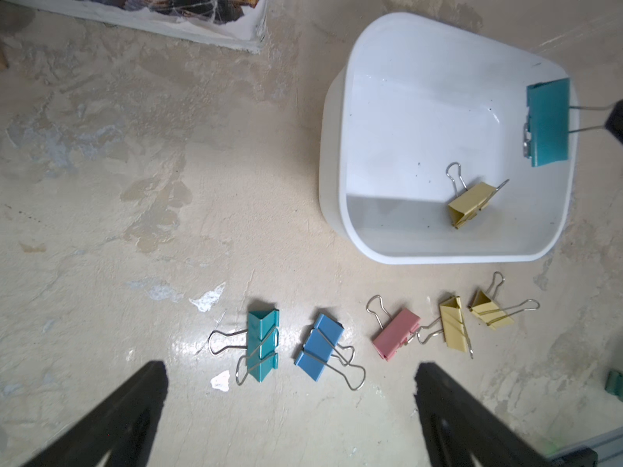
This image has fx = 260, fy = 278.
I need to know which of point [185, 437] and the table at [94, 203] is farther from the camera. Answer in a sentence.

Between point [185, 437] and the table at [94, 203], the more distant from the lens is point [185, 437].

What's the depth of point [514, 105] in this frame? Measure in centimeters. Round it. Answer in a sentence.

Seen from the camera, point [514, 105] lies at a depth of 27 cm.

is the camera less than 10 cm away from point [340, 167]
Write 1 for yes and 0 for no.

0

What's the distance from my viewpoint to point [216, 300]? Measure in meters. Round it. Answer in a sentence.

From the lens, point [216, 300] is about 0.21 m away.

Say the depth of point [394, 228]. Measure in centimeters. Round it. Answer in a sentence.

The depth of point [394, 228] is 27 cm.

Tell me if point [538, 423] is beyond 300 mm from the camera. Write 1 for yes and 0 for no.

1

